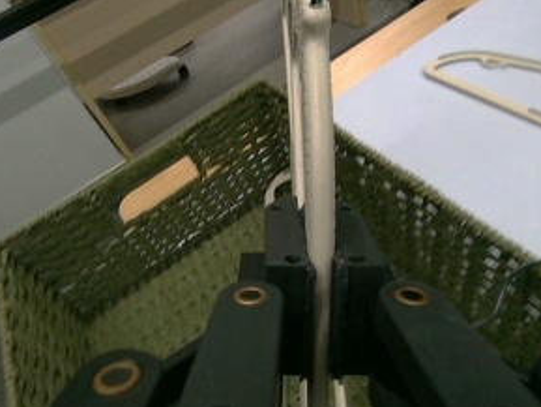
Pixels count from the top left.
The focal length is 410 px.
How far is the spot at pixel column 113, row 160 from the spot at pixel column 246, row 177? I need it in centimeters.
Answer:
121.1
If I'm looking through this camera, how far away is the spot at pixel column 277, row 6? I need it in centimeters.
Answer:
214.2
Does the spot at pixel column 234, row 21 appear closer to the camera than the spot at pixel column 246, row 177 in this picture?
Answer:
no
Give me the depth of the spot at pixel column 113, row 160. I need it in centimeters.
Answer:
147.2
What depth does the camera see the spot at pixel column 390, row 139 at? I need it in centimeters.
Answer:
43.5
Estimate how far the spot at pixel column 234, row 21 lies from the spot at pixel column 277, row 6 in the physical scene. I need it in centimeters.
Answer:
24.1
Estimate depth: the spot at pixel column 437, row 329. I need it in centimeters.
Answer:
6.2
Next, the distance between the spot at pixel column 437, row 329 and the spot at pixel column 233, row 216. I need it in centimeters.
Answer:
35.7
